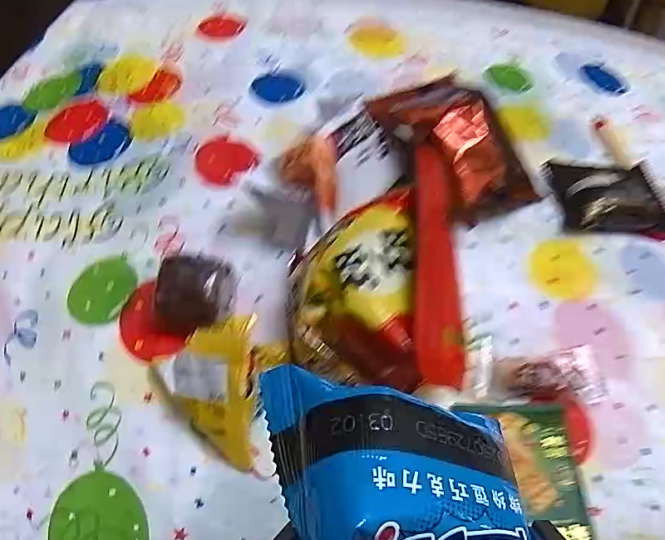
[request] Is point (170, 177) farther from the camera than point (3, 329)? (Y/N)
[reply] Y.
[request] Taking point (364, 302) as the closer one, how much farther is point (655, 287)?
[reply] Approximately 10.3 cm.
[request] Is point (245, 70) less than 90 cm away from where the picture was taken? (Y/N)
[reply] Y.
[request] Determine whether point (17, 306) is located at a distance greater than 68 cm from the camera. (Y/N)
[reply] N.
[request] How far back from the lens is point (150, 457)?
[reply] 24.1 cm from the camera.
